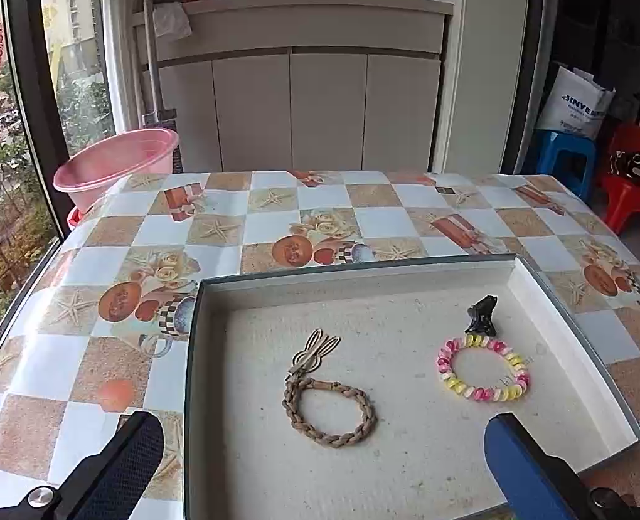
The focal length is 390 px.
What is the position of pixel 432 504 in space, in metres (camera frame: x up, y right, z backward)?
(-0.140, 0.066, -0.186)

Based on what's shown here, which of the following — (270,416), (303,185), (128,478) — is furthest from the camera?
(303,185)

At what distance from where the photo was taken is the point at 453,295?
1.095 feet

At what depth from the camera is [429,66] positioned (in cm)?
133.1

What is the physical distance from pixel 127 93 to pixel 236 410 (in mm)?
1456

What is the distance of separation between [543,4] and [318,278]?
145.7 centimetres

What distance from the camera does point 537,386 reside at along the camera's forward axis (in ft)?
0.823

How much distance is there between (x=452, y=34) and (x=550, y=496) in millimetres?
1523

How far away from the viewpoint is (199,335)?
0.265 m

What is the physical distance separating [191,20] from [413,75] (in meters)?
0.850

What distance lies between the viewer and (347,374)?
26.5 cm

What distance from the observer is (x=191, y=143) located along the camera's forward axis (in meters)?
1.466

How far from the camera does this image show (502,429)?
9.1 cm

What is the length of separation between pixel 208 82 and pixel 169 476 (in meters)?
1.423

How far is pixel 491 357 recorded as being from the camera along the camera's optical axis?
274 mm

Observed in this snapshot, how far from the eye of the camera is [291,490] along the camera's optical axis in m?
0.196

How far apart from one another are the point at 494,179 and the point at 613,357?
364 millimetres

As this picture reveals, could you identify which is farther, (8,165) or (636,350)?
(8,165)

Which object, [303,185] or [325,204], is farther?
[303,185]

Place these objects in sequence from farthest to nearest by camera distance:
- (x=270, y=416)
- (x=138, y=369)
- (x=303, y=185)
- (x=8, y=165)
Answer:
(x=8, y=165) > (x=303, y=185) > (x=138, y=369) > (x=270, y=416)

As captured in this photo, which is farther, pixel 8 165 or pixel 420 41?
pixel 420 41

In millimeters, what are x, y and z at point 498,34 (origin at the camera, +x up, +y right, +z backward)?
(841, 635, -1128)

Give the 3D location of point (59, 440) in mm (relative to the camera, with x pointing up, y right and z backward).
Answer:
(-119, -182, -202)
